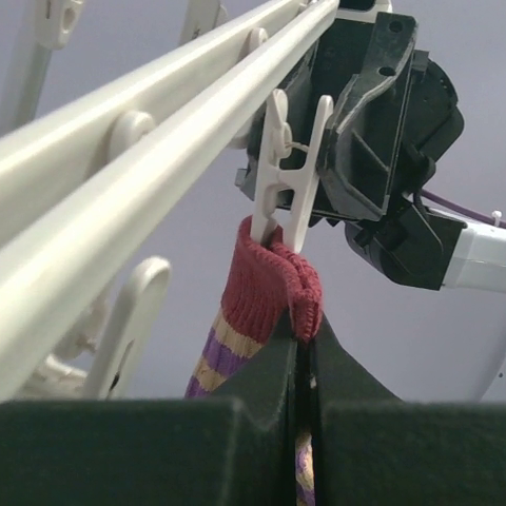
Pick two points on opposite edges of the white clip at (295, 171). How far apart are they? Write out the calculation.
Real size ≈ 2.1 cm
Endpoints: (257, 166), (317, 175)
Apparent size = √((317 - 257)² + (175 - 166)²) = 61 px
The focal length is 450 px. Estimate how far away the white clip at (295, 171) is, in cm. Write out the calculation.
Depth = focal length · real size / apparent size = 450 · 2.1 / 61 = 15.5 cm
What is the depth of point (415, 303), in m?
0.814
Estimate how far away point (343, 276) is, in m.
0.776
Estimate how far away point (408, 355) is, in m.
0.839
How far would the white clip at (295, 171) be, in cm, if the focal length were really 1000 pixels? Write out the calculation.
Depth = focal length · real size / apparent size = 1000 · 2.1 / 61 = 34.4 cm
